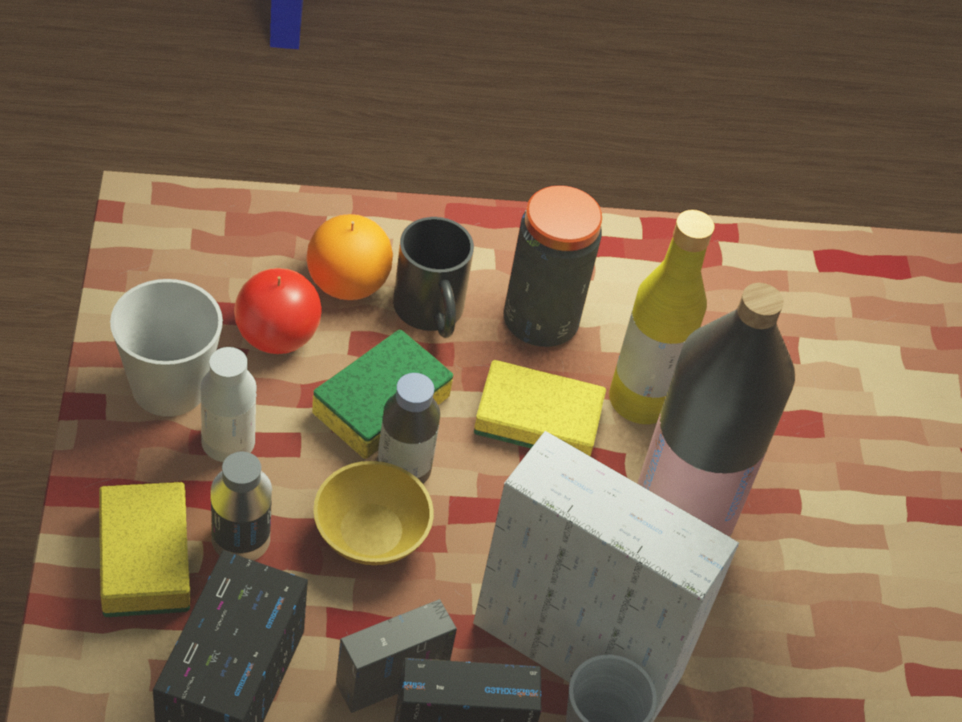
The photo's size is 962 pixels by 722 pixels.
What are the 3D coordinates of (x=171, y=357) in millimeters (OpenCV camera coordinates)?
(-273, -3, 1528)

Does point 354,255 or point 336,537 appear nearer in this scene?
point 336,537

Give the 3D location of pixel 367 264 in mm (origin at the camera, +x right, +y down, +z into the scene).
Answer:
(-101, -86, 1549)

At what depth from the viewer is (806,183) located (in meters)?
2.664

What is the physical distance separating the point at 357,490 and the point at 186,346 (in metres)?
0.206

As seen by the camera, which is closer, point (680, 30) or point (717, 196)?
point (717, 196)

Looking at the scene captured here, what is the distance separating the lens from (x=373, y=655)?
1.293 m

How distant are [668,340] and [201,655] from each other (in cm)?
47.1

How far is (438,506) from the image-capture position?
146.8 cm

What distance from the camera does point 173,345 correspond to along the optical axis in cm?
151.8

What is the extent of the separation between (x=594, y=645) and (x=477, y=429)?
264mm

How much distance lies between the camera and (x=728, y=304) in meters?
1.649

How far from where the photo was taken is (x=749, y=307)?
123.0cm

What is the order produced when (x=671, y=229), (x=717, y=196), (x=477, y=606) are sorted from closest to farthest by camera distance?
(x=477, y=606)
(x=671, y=229)
(x=717, y=196)

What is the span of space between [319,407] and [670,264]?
0.328 metres

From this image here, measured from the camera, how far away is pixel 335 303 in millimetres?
1594

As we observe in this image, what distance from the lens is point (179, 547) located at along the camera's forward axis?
4.518ft
